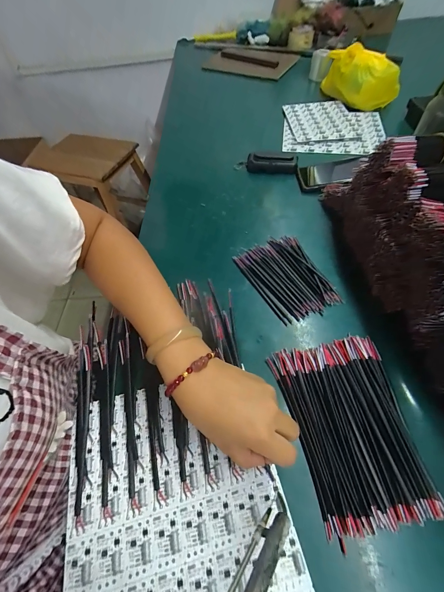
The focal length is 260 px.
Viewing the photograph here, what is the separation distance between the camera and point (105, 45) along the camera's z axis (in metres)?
0.956

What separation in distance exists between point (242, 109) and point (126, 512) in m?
1.187

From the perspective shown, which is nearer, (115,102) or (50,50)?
(50,50)

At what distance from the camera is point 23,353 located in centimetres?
18.6

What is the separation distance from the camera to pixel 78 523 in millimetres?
246

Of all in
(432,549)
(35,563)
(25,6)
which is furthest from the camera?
(25,6)

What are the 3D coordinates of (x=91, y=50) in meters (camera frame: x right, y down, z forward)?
(-0.483, -0.909, 0.971)

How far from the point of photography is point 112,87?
4.054 ft

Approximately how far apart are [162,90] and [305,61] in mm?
642

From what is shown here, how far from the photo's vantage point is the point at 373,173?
1.177 ft

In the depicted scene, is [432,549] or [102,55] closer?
[432,549]

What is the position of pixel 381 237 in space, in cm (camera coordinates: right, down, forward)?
(21.2, -7.8, 34.9)

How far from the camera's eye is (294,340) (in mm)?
350

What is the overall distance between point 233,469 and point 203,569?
0.253 feet

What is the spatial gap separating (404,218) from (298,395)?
24.9cm

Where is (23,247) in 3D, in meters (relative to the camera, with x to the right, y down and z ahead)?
(-0.171, -0.042, 0.225)

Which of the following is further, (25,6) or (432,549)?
(25,6)

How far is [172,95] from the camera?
1139mm

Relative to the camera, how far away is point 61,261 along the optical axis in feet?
0.854

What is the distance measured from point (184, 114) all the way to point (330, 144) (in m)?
0.858

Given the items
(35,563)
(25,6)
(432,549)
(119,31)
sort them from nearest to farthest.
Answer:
(432,549)
(35,563)
(119,31)
(25,6)

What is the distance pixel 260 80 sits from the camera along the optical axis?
840mm

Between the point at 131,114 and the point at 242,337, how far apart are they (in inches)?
56.56
